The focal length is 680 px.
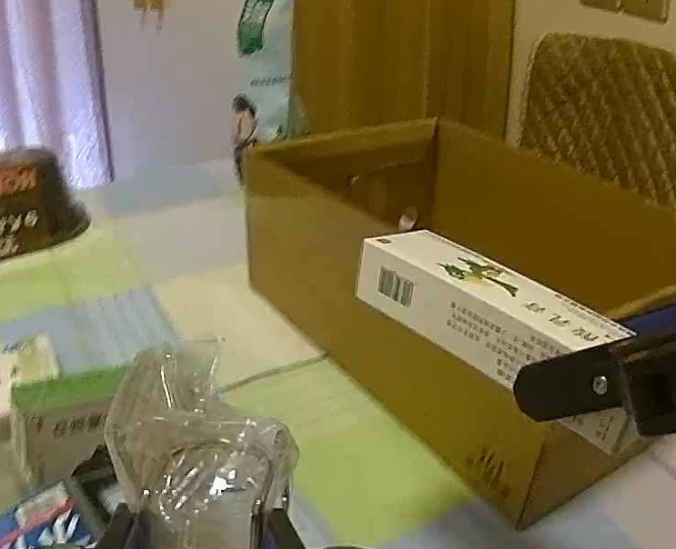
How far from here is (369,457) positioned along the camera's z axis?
413 millimetres

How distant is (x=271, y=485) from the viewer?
13.7 cm

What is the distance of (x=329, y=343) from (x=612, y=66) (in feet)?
2.306

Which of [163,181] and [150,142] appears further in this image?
[150,142]

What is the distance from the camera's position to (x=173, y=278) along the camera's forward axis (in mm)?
611

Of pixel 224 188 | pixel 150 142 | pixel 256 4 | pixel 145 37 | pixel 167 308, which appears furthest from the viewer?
pixel 150 142

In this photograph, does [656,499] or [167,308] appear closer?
[656,499]

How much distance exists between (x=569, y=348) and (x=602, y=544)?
0.694 feet

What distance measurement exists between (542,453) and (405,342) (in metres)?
0.116

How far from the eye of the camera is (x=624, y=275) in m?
0.503

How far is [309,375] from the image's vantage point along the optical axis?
0.488 metres

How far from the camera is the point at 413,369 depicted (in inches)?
16.34

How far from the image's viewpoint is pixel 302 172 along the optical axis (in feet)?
1.897

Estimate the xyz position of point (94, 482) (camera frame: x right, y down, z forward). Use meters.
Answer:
(-0.140, 0.120, 0.363)

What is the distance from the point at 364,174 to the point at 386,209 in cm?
5.0

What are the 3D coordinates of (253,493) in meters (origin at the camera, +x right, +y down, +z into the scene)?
(-0.017, 0.045, 0.135)

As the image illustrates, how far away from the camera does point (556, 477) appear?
13.95 inches
